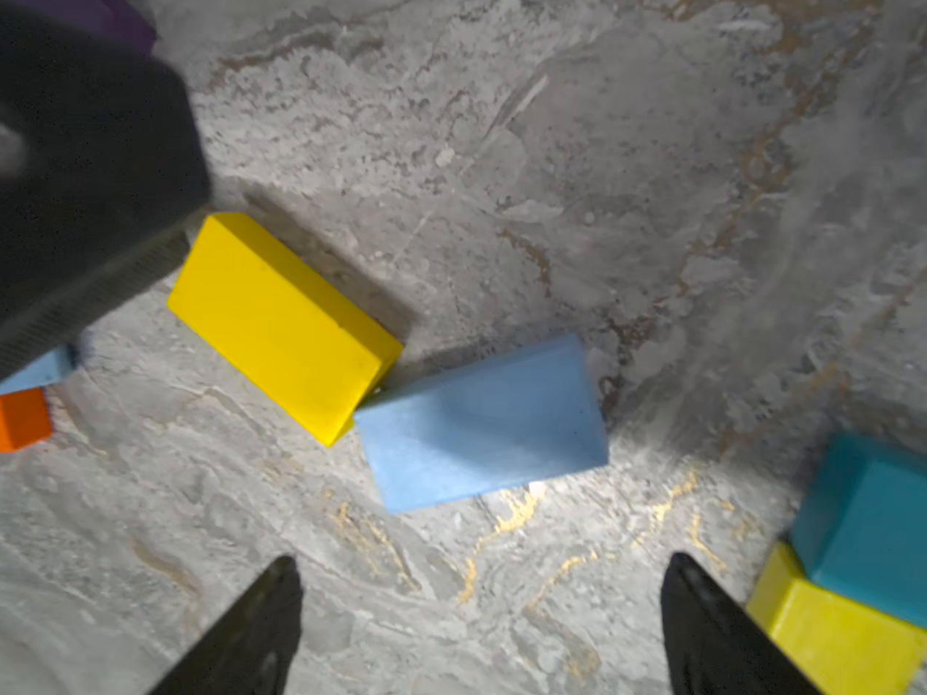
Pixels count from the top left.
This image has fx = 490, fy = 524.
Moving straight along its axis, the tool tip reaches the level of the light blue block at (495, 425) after 3.0cm.
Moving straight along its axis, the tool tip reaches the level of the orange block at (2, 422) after 6.5cm.
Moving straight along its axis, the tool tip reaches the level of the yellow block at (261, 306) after 5.2cm.
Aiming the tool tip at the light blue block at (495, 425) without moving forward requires 0.1cm to the right and 1.2cm up.
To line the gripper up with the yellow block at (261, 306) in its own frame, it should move 6.1cm to the left and 3.0cm up.
